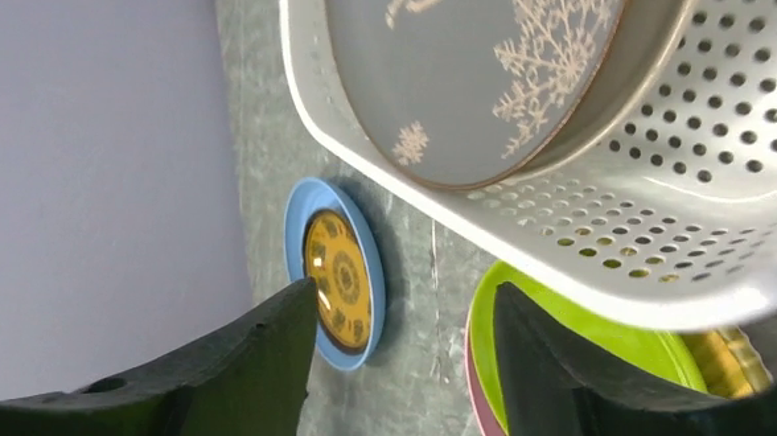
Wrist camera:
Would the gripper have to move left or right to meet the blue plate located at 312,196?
left
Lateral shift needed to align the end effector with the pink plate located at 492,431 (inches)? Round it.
right by 2
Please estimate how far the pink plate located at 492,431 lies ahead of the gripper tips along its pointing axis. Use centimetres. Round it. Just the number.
4
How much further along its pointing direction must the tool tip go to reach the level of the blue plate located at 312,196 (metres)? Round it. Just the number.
0.28
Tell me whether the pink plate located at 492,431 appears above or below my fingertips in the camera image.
below
